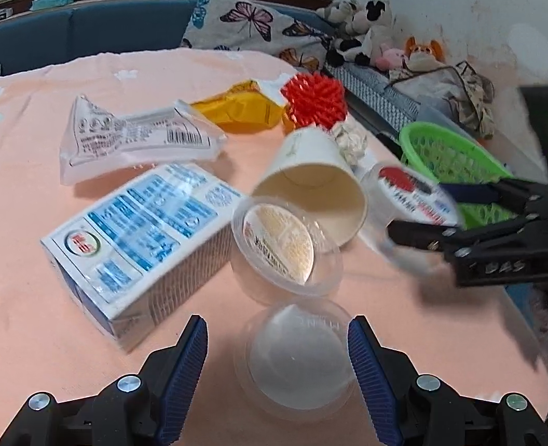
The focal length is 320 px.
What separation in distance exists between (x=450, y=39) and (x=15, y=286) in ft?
4.54

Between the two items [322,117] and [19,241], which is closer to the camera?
[19,241]

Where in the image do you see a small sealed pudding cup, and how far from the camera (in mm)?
(282,242), 187 mm

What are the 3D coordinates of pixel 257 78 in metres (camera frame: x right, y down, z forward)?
(-0.026, -0.228, 0.466)

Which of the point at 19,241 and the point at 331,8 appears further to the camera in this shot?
the point at 331,8

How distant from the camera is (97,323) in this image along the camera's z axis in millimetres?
137

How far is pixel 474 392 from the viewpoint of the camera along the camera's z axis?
0.16m

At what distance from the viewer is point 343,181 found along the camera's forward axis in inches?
7.18

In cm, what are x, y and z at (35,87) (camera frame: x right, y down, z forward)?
(-34.5, -20.4, 33.7)

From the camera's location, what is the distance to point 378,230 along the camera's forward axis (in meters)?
0.23

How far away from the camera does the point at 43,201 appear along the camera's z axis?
200 millimetres

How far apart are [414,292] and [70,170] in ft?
0.86

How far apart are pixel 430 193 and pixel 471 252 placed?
113mm

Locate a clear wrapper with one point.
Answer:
[131, 138]

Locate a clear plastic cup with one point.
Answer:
(295, 364)

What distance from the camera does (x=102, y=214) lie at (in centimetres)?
15.0

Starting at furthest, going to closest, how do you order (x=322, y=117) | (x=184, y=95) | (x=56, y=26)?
(x=56, y=26) > (x=184, y=95) > (x=322, y=117)

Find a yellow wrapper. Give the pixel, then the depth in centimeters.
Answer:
(240, 109), 28.7 centimeters

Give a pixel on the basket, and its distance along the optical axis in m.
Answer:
(453, 159), 0.474 m

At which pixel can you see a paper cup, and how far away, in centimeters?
[318, 180], 18.7 centimeters

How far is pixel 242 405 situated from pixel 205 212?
101mm

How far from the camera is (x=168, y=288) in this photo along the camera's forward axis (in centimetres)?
14.7

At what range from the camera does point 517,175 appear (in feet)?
2.68
